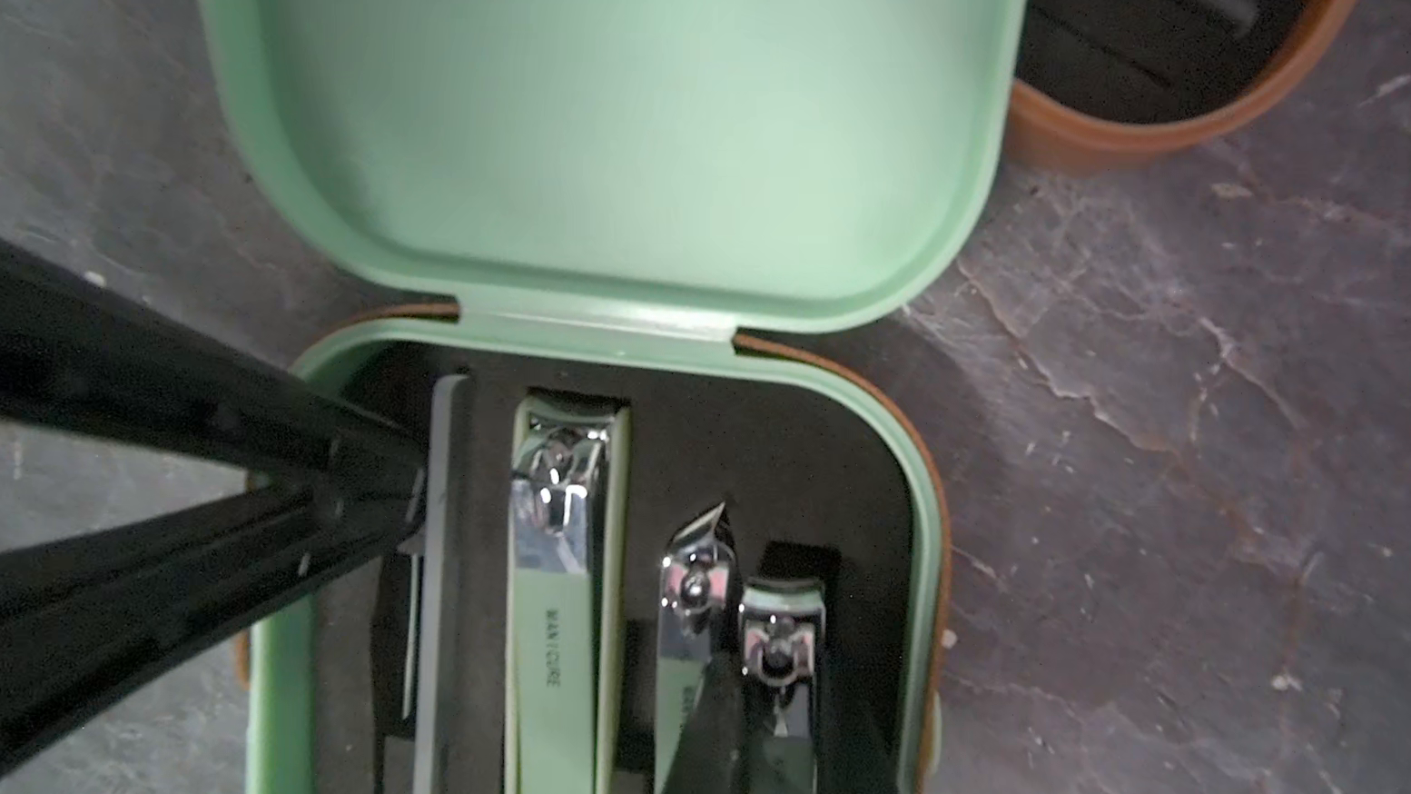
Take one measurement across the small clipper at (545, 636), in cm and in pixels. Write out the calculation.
Real size ≈ 1.5 cm
Edges: (509, 634), (596, 639)
Apparent size = √((596 − 509)² + (639 − 634)²) = 87 px
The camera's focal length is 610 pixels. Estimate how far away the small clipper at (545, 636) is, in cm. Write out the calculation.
Distance = focal length × real size / apparent size = 610 × 1.5 / 87 = 10.5 cm
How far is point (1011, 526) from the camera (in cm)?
10.8
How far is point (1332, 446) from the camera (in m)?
0.104
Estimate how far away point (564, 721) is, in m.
0.104
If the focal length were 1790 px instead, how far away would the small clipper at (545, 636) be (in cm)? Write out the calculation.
Distance = focal length × real size / apparent size = 1790 × 1.5 / 87 = 30.9 cm
